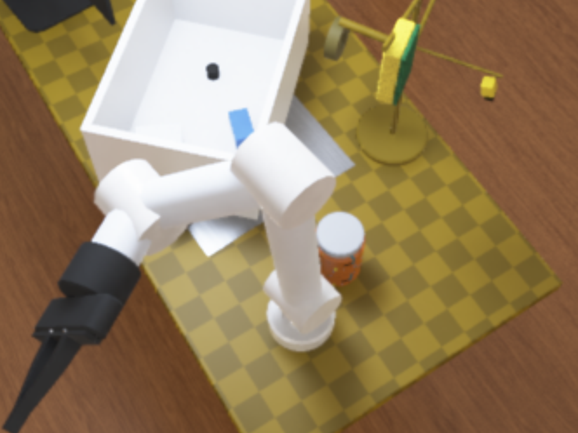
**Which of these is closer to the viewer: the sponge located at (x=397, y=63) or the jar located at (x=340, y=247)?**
sponge

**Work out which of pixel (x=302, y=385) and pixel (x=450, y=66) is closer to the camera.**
pixel (x=302, y=385)

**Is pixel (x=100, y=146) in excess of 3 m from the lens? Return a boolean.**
False

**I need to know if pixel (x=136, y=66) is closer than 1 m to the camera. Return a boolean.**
False

